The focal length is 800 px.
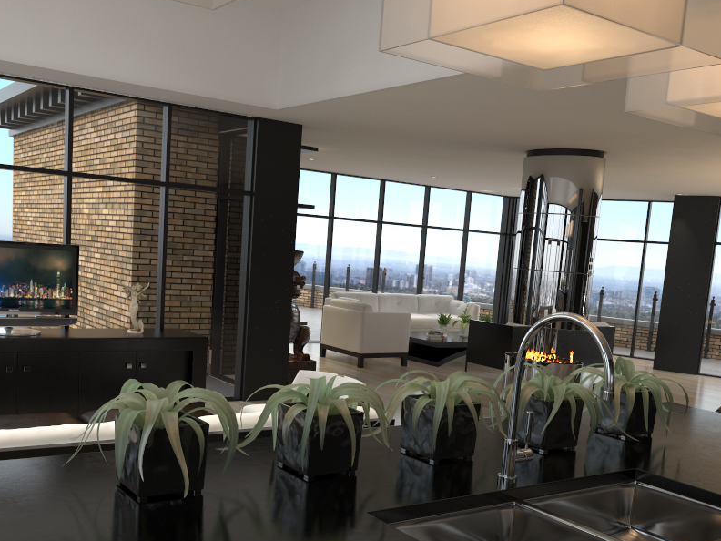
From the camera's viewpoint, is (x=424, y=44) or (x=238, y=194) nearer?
(x=424, y=44)

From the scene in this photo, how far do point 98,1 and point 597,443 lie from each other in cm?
543

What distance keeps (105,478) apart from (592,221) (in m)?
7.39

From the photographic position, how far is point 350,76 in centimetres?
635

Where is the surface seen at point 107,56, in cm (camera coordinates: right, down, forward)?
(-195, -164, 640)

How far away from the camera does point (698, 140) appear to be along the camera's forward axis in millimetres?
7307

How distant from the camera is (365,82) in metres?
6.19

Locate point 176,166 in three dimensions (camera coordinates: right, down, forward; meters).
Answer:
(-1.68, -0.94, 7.45)

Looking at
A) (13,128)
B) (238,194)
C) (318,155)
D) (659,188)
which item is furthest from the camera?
(659,188)

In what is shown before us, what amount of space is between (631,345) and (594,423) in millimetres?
12711

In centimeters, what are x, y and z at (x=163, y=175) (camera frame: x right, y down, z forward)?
(-178, -85, 738)

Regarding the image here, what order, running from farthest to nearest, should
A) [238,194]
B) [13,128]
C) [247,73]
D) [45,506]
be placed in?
[238,194], [247,73], [13,128], [45,506]

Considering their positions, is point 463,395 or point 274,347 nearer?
point 463,395

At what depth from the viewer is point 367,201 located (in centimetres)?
1359

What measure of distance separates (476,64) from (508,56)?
4.3 inches

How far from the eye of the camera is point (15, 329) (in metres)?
6.36

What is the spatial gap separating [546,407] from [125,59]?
529cm

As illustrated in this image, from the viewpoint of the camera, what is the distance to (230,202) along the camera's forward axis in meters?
7.78

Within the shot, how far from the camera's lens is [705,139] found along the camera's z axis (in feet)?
23.7

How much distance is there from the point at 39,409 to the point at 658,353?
9764mm

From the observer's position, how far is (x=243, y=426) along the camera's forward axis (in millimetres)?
3571

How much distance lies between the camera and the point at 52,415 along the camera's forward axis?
469cm

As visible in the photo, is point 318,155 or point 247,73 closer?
point 247,73
